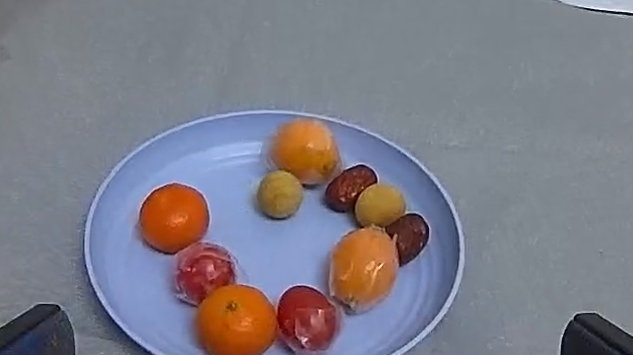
> Reading this image like a line of Arabic text, which would you reach first, the yellowish fruit near (x=378, y=202) or the orange fruit near (x=233, y=319)?
(A) the orange fruit
(B) the yellowish fruit
(B) the yellowish fruit
> To stop the orange fruit near (x=233, y=319) from being pushed sideways into the yellowish fruit near (x=378, y=202), which side of the orange fruit near (x=233, y=319) should a stopper go on, right or left, as the camera sees it?
(A) left
(B) right
(B) right
> Which of the yellowish fruit near (x=378, y=202) or the orange fruit near (x=233, y=319) would a wiper moving downward from the image's top border reach sooner?
(A) the yellowish fruit
(B) the orange fruit
(A) the yellowish fruit
